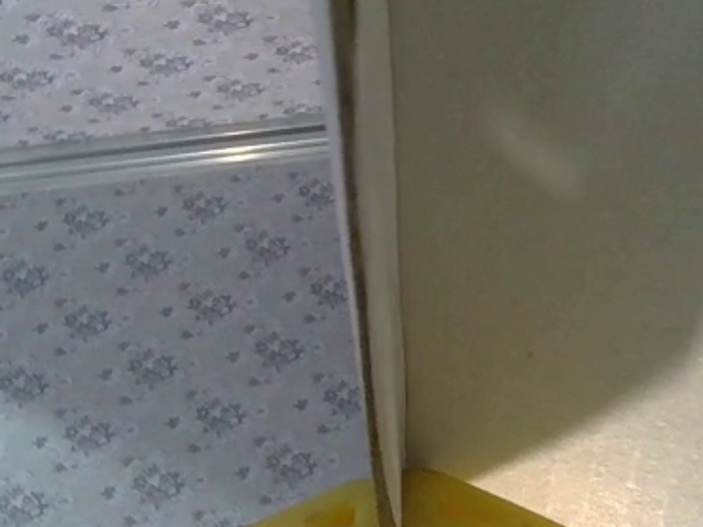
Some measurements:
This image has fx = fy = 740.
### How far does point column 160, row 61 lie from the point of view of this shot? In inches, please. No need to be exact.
Roughly 28 inches.

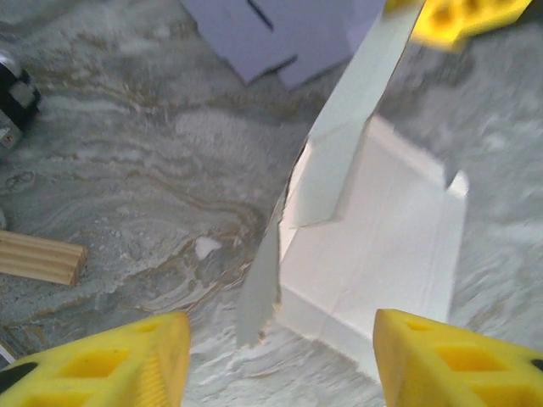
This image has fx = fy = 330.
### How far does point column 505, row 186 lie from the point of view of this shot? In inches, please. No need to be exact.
Roughly 15 inches.

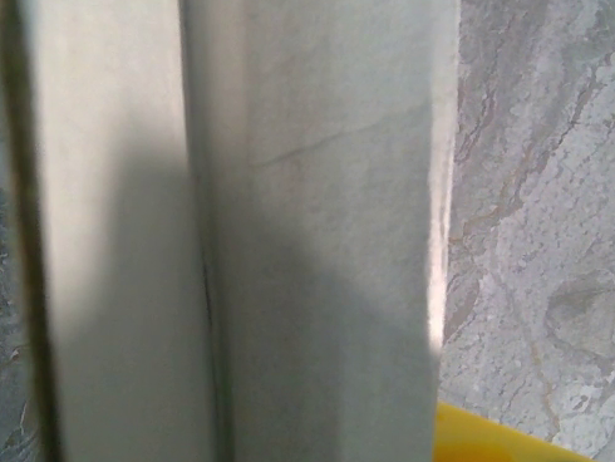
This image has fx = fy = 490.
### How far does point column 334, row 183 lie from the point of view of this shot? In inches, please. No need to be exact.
Roughly 2 inches.

